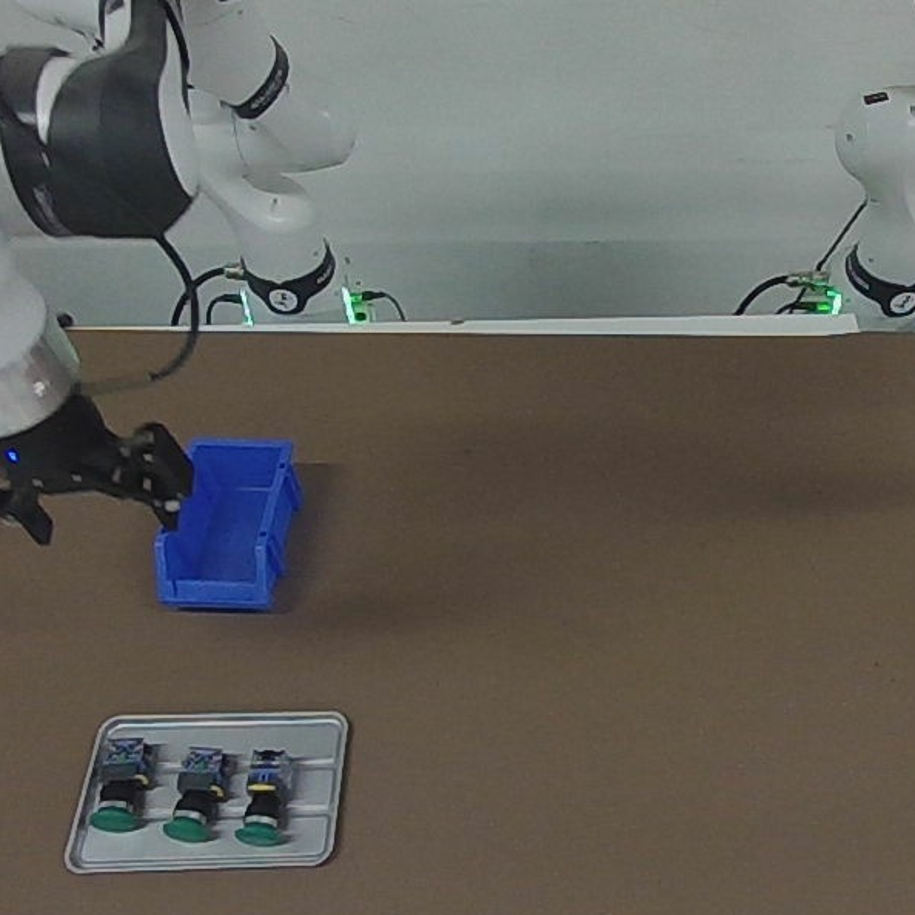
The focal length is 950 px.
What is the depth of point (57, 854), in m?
0.844
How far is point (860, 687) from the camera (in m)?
0.958
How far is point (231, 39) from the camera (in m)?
0.953
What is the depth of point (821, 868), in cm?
85.5
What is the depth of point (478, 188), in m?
1.775
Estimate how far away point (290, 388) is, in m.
1.182
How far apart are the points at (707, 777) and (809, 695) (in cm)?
13.9
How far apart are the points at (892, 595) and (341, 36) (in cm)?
124.3
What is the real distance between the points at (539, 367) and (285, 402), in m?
0.319
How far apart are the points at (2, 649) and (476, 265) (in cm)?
122.6
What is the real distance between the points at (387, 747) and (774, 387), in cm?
64.5
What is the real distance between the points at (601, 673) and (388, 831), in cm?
25.3
